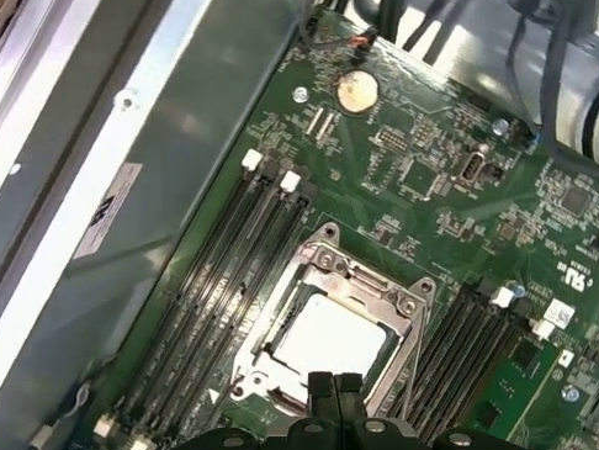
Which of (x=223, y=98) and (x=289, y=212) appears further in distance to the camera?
(x=289, y=212)

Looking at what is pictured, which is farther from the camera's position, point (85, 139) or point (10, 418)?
point (10, 418)

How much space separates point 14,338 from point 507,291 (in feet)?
0.662

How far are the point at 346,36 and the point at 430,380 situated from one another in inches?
6.98

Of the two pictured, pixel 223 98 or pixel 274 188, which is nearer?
pixel 223 98

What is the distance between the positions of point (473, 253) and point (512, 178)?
0.042 meters

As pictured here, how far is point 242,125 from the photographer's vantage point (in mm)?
242

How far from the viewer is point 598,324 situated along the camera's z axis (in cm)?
24.8

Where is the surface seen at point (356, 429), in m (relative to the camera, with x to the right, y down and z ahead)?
(0.013, 0.047, 0.113)

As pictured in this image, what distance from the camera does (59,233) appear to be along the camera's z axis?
0.098 m

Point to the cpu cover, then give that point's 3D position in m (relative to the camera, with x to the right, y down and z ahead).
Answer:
[364, 281], at (0.032, 0.028, 0.242)

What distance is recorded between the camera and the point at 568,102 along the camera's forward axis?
25.0 centimetres

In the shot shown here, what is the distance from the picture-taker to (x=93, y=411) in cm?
25.5

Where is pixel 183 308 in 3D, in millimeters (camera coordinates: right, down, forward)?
(-59, 42, 249)

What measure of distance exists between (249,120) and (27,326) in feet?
0.534

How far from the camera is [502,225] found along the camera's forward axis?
24.3cm

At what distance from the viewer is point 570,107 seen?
0.821 feet

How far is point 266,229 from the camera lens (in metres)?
0.243
